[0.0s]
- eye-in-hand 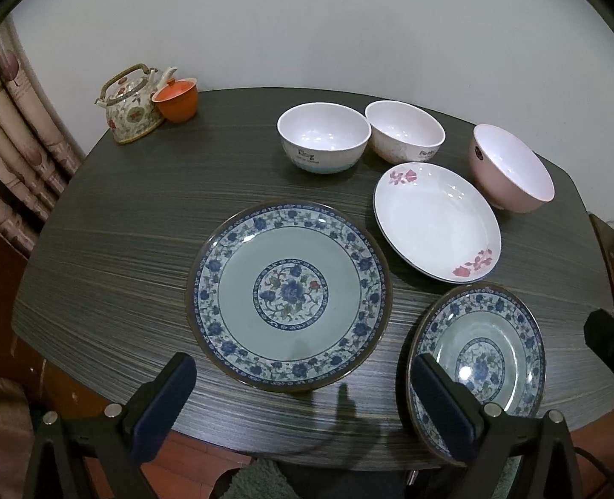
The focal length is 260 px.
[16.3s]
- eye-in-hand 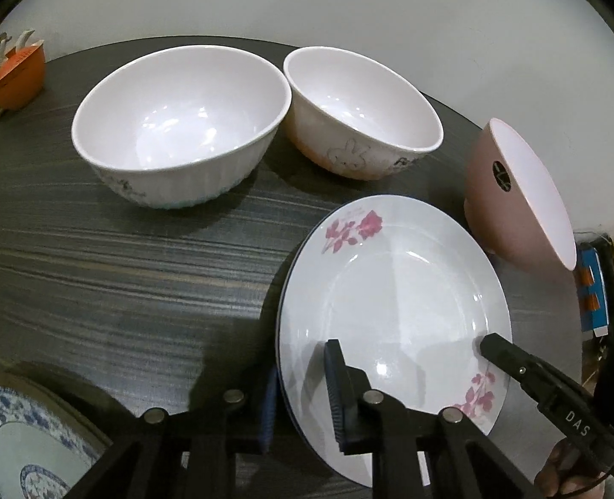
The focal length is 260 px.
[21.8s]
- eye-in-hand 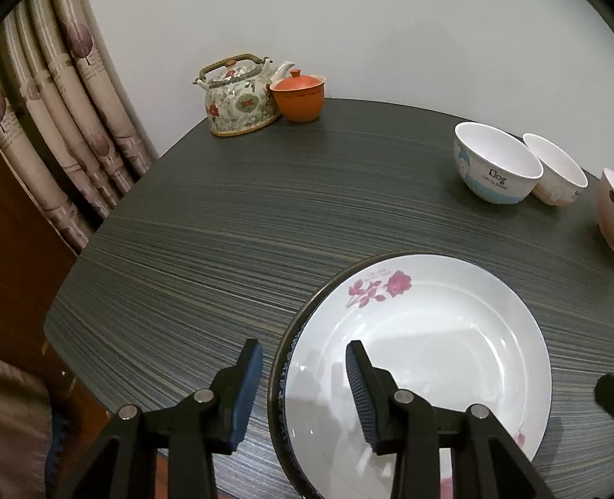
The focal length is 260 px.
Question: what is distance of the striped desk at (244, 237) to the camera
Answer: 0.244 metres

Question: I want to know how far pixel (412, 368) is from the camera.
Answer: 0.136 metres

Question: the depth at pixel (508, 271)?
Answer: 0.184 metres

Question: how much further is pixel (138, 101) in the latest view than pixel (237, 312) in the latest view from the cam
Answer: 0.371 metres

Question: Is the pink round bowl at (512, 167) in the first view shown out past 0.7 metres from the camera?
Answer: No

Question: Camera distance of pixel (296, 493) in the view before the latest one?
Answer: 0.096 metres

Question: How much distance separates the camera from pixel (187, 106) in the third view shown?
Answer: 0.554 metres

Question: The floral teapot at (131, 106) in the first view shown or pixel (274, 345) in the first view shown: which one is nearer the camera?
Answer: Pixel (274, 345) in the first view shown

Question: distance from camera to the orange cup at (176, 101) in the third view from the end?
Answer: 0.355 metres

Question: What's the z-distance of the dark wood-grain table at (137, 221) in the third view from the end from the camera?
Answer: 0.298 metres

